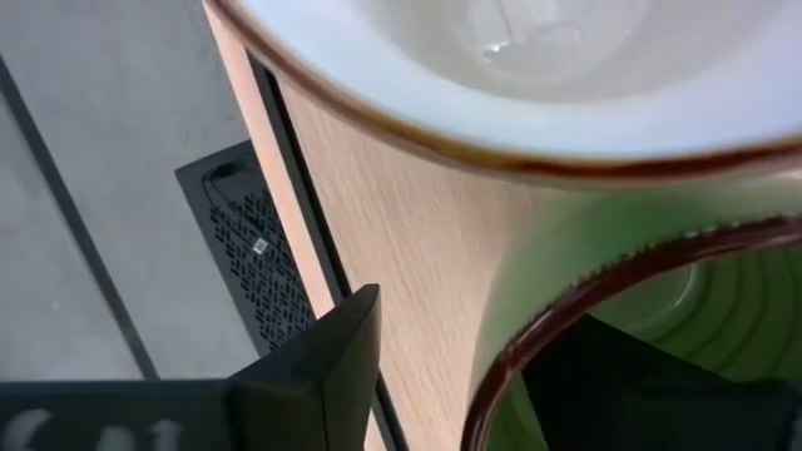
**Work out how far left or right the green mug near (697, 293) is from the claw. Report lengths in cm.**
right: 10.0

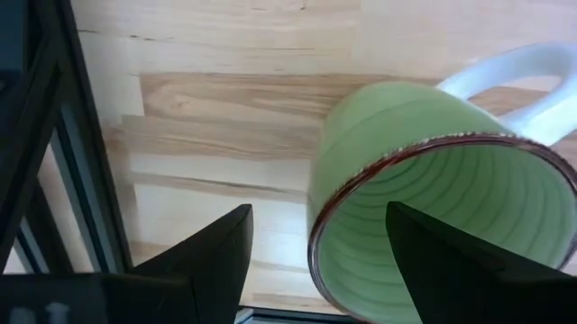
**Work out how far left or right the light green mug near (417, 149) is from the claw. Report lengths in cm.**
right: 2.7

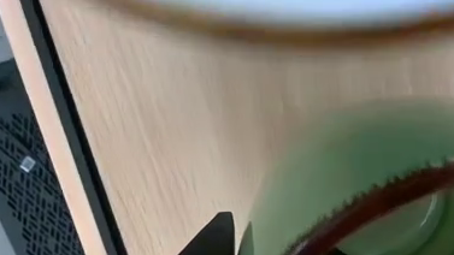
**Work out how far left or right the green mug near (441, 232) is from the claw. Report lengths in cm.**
right: 7.0

